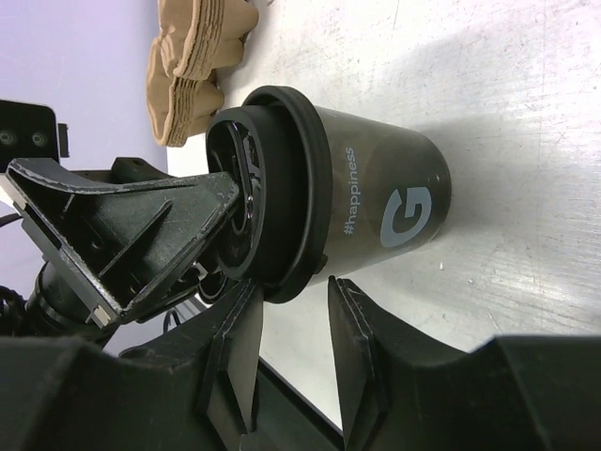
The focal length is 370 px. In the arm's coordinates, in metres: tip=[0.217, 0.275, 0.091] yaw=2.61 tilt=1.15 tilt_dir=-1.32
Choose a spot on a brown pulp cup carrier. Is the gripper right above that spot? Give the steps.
Brown pulp cup carrier: pixel (199, 41)
Where the gripper would land: (401, 251)
Gap right in the image ≈ -0.205 m
Gap up in the image ≈ 0.145 m
Image right, in the arm's axes = (cos(yaw), sin(yaw)) = (cos(2.61), sin(2.61)) = (-0.862, 0.507)
Image up, in the arm's axes = (-sin(yaw), cos(yaw)) = (-0.507, -0.862)
Move = gap right × image right + gap up × image up = -0.205 × (-0.862, 0.507) + 0.145 × (-0.507, -0.862) = (0.103, -0.229) m
Target = tip + move = (0.217, 0.275) + (0.103, -0.229) = (0.320, 0.046) m
Length of the move = √(0.103² + (-0.229)²) = 0.251 m
Lined up (within 0.02 m)? 0.251 ≥ 0.02, so no
